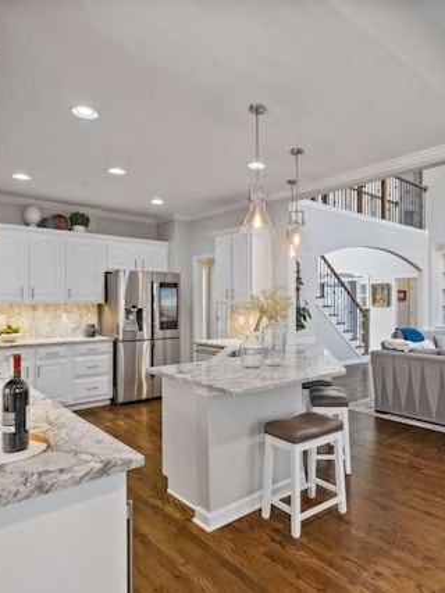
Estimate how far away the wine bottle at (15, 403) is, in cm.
139.6
